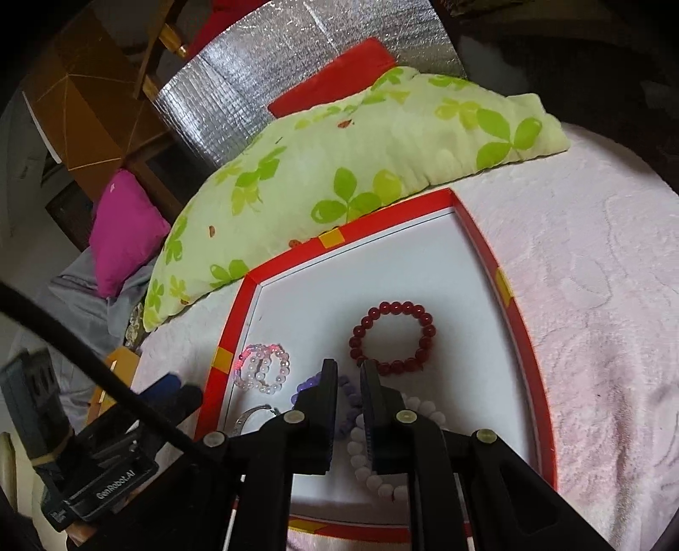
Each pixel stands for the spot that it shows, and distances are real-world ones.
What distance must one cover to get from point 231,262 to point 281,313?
0.522 feet

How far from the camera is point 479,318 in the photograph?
0.536ft

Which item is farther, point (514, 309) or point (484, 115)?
point (484, 115)

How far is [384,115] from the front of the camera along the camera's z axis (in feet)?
0.840

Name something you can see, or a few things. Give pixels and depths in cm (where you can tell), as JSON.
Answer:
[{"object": "shallow red-rimmed tray", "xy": [467, 282], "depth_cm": 18.5}, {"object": "glossy round-beaded dark red bracelet", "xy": [392, 336]}]

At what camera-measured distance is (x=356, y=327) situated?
20.1cm

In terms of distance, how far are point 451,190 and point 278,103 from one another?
73.7 centimetres

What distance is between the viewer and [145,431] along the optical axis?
0.106 m

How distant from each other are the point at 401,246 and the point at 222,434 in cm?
22.1

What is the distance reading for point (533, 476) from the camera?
0.045m

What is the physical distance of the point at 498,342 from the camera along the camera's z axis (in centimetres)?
14.7

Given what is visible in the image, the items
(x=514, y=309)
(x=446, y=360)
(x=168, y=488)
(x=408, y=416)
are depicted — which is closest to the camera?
(x=168, y=488)

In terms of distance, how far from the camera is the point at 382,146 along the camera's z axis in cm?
26.3

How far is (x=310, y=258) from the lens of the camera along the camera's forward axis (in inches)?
11.75

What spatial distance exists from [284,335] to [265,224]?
16.8cm

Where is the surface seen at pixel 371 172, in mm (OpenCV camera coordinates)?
(32, -149, 281)

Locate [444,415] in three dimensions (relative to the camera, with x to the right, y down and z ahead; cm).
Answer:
(6.1, 7.0, 13.8)
